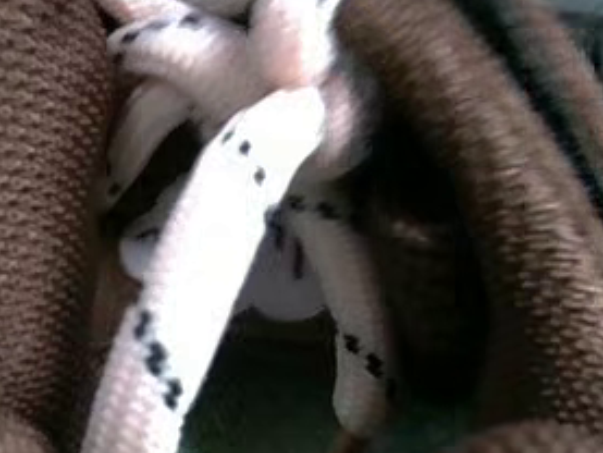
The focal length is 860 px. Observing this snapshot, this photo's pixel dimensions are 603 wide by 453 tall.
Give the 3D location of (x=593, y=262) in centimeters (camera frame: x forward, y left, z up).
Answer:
(5.8, -1.9, -0.3)

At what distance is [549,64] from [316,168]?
0.02 meters

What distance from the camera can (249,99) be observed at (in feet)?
0.20

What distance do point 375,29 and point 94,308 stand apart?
2.7cm

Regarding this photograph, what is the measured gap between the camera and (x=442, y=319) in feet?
0.21

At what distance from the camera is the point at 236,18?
0.214 ft

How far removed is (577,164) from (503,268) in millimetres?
11

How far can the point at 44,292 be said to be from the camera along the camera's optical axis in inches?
2.24

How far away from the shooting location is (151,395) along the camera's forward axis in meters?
0.05

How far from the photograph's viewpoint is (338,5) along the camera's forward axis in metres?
0.06

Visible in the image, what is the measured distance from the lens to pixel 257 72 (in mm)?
62

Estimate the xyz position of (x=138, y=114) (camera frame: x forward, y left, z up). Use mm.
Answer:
(64, 12, 8)

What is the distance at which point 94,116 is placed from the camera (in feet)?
0.20

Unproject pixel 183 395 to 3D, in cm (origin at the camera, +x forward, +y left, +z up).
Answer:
(5.5, 0.8, -1.1)

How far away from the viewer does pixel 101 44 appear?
2.43 inches
